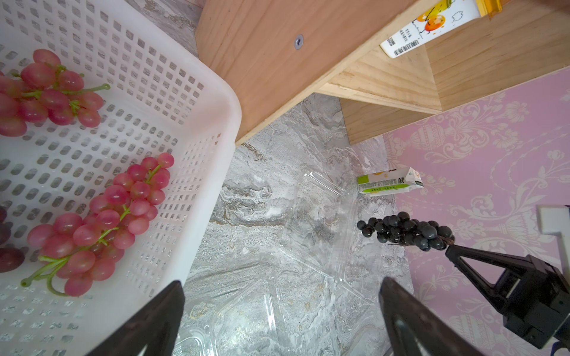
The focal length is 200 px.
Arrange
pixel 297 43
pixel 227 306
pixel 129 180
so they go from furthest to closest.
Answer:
pixel 227 306, pixel 129 180, pixel 297 43

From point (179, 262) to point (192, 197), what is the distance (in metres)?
0.058

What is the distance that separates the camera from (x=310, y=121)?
479mm

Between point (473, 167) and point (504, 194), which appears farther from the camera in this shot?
point (473, 167)

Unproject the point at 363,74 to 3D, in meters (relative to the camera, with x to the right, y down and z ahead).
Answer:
(0.085, -0.100, 0.211)

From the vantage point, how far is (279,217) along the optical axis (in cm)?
37.3

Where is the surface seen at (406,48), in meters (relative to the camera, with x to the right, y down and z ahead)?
(0.154, -0.148, 0.249)

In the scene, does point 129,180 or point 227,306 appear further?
point 227,306

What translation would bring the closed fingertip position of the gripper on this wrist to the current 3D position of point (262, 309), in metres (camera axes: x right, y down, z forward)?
(-0.033, 0.152, 0.225)

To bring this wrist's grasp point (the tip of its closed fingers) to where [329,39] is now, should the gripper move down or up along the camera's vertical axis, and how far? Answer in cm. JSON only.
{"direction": "up", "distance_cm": 14.1}

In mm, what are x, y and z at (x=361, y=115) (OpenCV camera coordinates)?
(209, -147, 530)

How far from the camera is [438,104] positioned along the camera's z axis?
39.3 centimetres

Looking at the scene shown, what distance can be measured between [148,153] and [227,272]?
0.191m

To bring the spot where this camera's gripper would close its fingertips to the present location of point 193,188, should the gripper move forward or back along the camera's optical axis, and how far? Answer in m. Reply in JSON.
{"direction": "forward", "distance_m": 0.116}

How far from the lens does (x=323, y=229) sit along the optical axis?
438mm

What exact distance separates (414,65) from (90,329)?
19.91 inches

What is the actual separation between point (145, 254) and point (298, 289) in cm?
26.6

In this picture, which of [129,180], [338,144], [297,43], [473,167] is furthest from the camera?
[473,167]

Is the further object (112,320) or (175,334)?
(112,320)

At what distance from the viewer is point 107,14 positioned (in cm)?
18.3

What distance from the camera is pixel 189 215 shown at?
0.188 m

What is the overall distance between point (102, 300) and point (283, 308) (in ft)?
0.828

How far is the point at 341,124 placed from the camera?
0.561 metres

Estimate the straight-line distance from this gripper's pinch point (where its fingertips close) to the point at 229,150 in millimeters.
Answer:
156

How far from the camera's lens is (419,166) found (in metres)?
0.686

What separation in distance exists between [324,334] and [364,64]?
43.7cm

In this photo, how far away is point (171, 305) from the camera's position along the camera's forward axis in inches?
3.32
